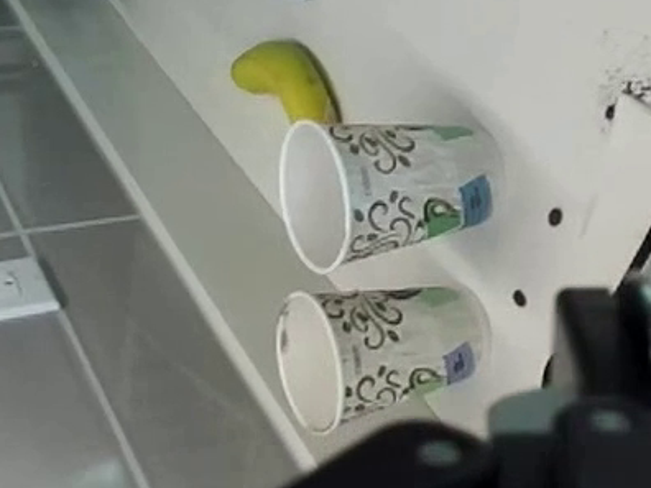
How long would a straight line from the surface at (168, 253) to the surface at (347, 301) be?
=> I get 29.7 cm.
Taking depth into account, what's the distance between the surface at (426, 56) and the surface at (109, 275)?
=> Around 32.3 cm, point to point.
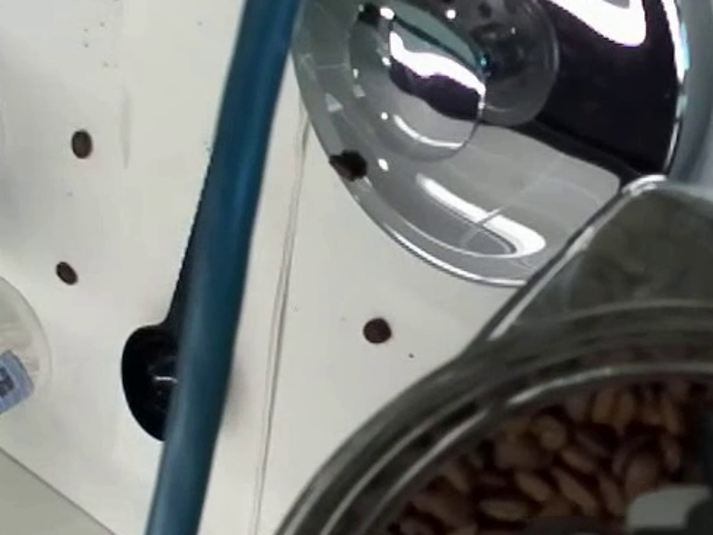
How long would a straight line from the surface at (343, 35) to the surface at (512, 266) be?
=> I get 7.9 cm.
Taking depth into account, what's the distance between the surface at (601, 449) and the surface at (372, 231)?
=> Around 16.1 cm, point to point.
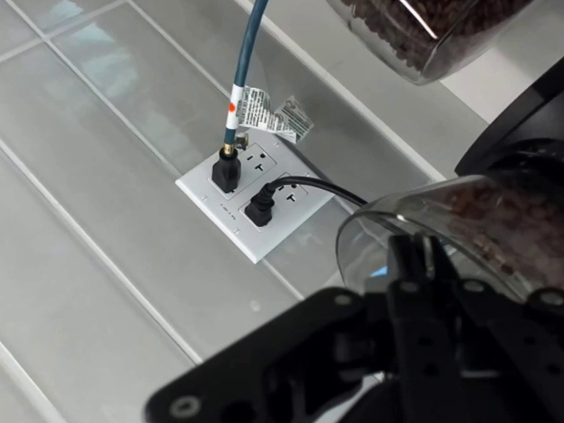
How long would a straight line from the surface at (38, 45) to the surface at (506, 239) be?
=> I get 52.3 cm.
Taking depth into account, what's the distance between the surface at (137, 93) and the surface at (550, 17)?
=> Around 41.6 cm, point to point.
